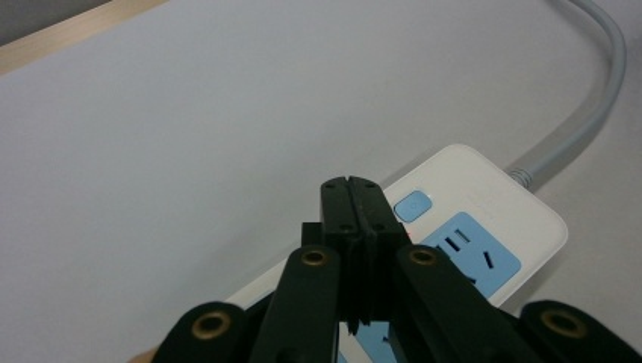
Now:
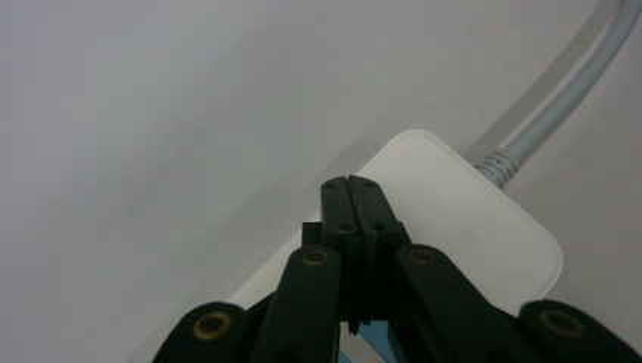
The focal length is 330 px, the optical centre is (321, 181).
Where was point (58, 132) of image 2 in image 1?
[197, 134]
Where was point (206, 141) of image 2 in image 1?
[303, 150]
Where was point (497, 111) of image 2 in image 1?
[517, 154]
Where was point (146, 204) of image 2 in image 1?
[253, 186]
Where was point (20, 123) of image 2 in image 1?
[173, 126]
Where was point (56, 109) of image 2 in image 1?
[199, 121]
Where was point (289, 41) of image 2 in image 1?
[368, 98]
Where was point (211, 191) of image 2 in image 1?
[302, 182]
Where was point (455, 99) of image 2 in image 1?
[486, 143]
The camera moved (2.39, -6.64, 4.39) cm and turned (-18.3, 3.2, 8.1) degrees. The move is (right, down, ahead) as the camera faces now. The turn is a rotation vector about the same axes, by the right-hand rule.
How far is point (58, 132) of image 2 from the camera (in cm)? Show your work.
Same point in image 1: (197, 134)
Lens distortion: small
Corrected for the turn = (197, 134) rotated by (18.3, -3.2, -8.1) degrees = (148, 37)
Disparity in y = 37 - 132 = -95 px
Pixels from centre = 37 - 181 = -144 px
Depth = (focal length · move down - pixels from centre · move ahead) / disparity = (330 · (-6.64) - (-144) · 4.39) / (-95) = (-2191.2 - (-632.16)) / (-95) = -1559.04 / (-95) = 16.4 cm
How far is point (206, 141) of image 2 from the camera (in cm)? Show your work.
Same point in image 1: (303, 150)
Lens distortion: small
Corrected for the turn = (303, 150) rotated by (18.3, -3.2, -8.1) degrees = (269, 41)
Disparity in y = 41 - 141 = -100 px
Pixels from centre = 41 - 181 = -140 px
Depth = (focal length · move down - pixels from centre · move ahead) / disparity = (330 · (-6.64) - (-140) · 4.39) / (-100) = (-2191.2 - (-614.6)) / (-100) = -1576.6 / (-100) = 15.8 cm
